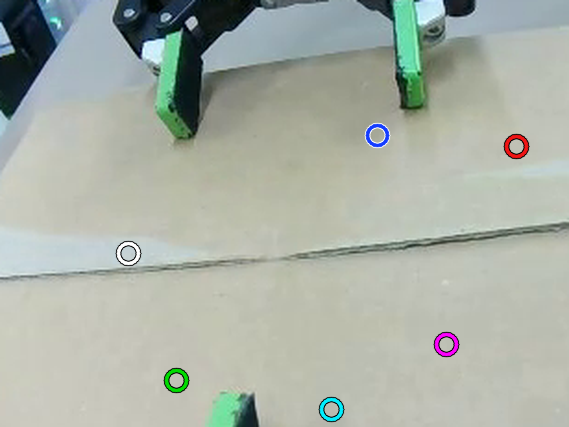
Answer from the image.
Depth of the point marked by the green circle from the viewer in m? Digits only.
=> 0.187
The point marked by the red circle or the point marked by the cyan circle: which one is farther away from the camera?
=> point marked by the red circle
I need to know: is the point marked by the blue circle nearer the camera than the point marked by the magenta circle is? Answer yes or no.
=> no
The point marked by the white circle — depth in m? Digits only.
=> 0.230
